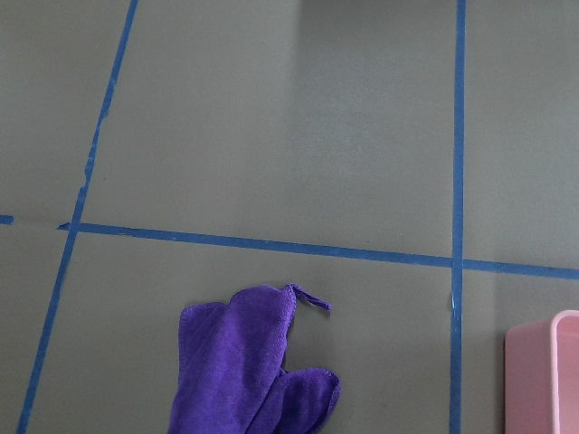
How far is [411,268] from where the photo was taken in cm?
41.0

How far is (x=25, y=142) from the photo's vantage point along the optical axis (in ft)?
1.568

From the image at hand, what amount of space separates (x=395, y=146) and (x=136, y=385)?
35.4 cm

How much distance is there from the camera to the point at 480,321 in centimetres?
39.3

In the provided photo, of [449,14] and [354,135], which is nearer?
[354,135]

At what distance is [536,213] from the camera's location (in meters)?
0.416

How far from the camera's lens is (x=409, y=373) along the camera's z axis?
15.17 inches

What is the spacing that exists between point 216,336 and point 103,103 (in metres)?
0.304

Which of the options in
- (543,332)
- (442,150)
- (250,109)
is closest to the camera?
(543,332)

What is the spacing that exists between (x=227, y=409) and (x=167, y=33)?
16.65 inches

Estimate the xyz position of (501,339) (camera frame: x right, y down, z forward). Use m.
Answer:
(0.196, 0.115, 0.388)

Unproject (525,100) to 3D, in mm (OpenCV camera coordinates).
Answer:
(252, -123, 448)

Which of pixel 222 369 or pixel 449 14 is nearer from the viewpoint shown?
pixel 222 369

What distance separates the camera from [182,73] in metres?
0.487

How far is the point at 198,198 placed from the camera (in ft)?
1.460

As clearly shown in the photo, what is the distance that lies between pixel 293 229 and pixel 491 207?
0.658ft

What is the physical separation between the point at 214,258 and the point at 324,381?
0.159 m

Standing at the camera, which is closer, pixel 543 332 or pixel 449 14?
pixel 543 332

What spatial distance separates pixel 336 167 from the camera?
0.443 meters

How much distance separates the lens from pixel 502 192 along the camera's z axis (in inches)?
16.69

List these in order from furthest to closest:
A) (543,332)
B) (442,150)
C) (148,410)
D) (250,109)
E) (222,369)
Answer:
1. (250,109)
2. (442,150)
3. (148,410)
4. (222,369)
5. (543,332)

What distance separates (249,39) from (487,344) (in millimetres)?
414

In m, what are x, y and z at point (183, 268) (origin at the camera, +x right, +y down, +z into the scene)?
(-0.110, 0.054, 0.427)
